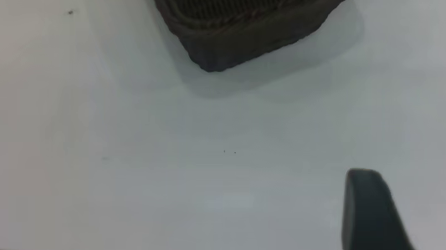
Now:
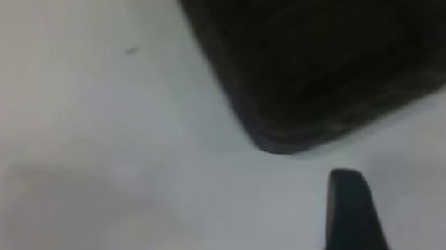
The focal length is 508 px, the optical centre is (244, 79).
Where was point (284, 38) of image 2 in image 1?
[203, 8]
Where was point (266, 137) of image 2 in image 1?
[184, 23]
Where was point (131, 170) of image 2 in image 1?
[50, 102]
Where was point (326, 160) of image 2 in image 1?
[229, 101]
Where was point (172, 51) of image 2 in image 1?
[106, 15]
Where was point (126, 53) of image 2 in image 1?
[64, 13]
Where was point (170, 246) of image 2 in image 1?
[76, 166]
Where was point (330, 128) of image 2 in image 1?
[235, 24]
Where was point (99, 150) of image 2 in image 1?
[22, 85]
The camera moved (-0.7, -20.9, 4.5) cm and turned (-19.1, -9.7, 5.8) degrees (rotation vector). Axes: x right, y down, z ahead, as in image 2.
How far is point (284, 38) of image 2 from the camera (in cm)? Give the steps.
Same point in image 1: (203, 8)
Lens distortion: small
With the camera's turn undone = (203, 8) rotated by (19.1, 9.7, -5.8) degrees = (273, -180)
Disparity in y = -180 - 38 = -218 px
Pixels from centre = -180 - 79 = -259 px
Depth = (focal length · move down - pixels from centre · move ahead) / disparity = (508 · (-20.9) - (-259) · 4.5) / (-218) = (-10617.2 - (-1165.5)) / (-218) = -9451.7 / (-218) = 43.4 cm
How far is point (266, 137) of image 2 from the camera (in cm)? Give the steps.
Same point in image 1: (184, 23)
Lens distortion: small
With the camera's turn undone = (184, 23) rotated by (19.1, 9.7, -5.8) degrees = (254, -158)
Disparity in y = -158 - 137 = -295 px
Pixels from centre = -158 - 79 = -237 px
Depth = (focal length · move down - pixels from centre · move ahead) / disparity = (508 · (-20.9) - (-237) · 4.5) / (-295) = (-10617.2 - (-1066.5)) / (-295) = -9550.7 / (-295) = 32.4 cm
